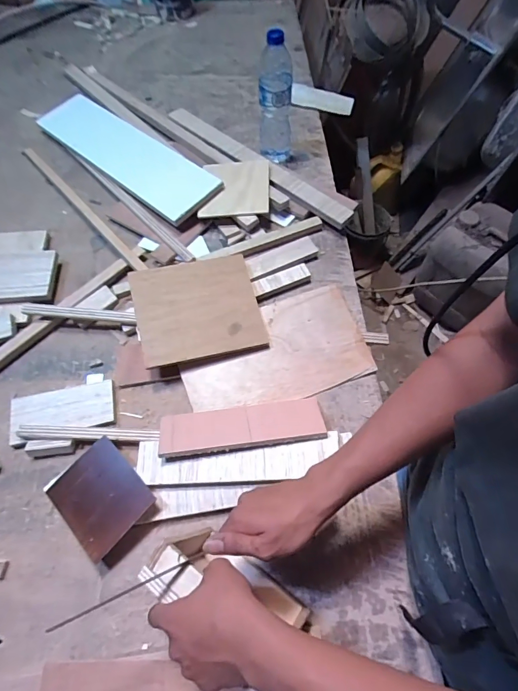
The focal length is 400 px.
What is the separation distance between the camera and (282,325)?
2.213 ft

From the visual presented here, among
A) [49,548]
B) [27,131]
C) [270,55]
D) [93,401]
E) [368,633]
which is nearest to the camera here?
[368,633]

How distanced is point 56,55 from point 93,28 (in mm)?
179

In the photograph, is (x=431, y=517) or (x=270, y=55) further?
(x=270, y=55)

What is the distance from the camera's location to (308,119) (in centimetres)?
99.4

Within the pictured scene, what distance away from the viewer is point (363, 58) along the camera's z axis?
1295 mm

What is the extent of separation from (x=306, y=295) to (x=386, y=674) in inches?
20.57

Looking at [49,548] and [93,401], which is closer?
[49,548]

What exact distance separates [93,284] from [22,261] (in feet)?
0.521

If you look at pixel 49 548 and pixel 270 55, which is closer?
pixel 49 548

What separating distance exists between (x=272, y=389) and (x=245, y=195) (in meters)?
0.396

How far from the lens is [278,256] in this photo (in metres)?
0.766

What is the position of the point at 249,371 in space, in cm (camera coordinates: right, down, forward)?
(-1.5, 4.2, 64.8)

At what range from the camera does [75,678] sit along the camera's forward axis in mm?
455

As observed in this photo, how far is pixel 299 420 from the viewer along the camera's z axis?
1.925 ft

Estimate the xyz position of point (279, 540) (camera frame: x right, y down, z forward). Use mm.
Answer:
(20, 195, 399)

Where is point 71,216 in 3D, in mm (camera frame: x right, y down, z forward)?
(-407, -279, 865)

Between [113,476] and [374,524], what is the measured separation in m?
0.368

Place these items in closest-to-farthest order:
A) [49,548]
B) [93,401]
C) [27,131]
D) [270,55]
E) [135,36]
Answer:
[49,548], [93,401], [270,55], [27,131], [135,36]

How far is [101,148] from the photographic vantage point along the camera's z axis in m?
0.928

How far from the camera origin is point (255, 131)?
3.252 feet

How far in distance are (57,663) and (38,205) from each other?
2.806 ft

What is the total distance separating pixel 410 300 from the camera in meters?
1.625
